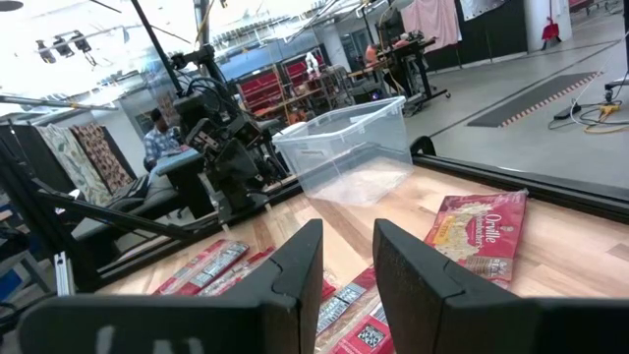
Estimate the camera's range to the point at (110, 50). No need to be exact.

3.6 metres

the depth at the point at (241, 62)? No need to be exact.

4.9 metres

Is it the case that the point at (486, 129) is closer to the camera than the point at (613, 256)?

no

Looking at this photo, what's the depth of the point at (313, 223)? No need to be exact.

0.1 metres

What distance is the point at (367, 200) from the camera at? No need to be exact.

0.6 metres

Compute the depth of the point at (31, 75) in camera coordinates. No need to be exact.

3.4 metres

